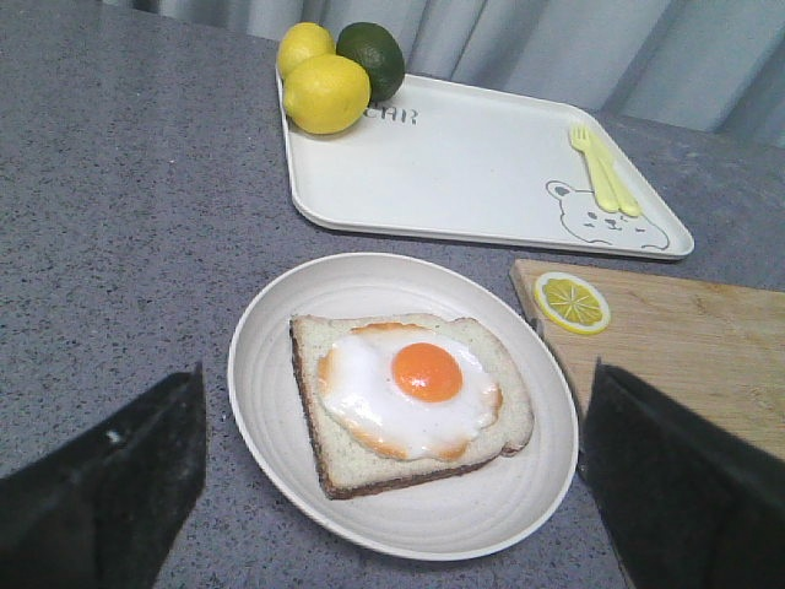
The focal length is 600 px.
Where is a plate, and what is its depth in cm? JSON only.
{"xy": [475, 514], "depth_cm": 30.9}
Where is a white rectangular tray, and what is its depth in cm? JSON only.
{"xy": [450, 160], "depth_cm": 58.0}
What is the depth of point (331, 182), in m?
0.496
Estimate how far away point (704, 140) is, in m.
0.803
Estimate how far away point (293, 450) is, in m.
0.308
